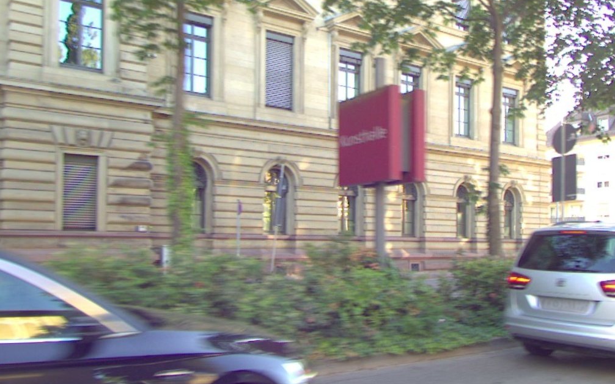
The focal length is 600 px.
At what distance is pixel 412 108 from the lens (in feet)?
28.3

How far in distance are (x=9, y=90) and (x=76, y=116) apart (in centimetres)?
184

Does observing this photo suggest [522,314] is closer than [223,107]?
Yes

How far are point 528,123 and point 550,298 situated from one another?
88.8 feet

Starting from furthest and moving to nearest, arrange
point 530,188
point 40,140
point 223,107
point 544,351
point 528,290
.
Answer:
1. point 530,188
2. point 223,107
3. point 40,140
4. point 544,351
5. point 528,290

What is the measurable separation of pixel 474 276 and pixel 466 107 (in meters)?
21.5

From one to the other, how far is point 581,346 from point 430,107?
22072mm

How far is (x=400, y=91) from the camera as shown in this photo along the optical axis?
886 centimetres

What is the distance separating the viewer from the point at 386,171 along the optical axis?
27.4ft

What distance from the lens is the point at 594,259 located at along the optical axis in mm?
6545

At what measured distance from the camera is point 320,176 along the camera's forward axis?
23675 millimetres

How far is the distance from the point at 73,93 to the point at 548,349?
47.7 ft

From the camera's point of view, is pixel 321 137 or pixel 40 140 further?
pixel 321 137

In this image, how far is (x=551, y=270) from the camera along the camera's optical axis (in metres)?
6.88

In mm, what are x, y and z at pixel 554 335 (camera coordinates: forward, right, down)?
(6703, 2759, 1545)

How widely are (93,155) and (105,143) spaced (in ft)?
1.60

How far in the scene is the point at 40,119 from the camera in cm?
1702

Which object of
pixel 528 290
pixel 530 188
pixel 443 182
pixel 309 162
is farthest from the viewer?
pixel 530 188

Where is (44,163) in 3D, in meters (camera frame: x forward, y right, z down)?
(17.00, -7.46, -0.76)

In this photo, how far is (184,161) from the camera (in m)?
7.88

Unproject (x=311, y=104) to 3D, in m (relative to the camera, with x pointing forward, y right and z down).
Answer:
(23.85, 0.14, -3.27)

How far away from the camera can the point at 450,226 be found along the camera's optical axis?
2781 cm

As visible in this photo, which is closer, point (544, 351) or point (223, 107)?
point (544, 351)
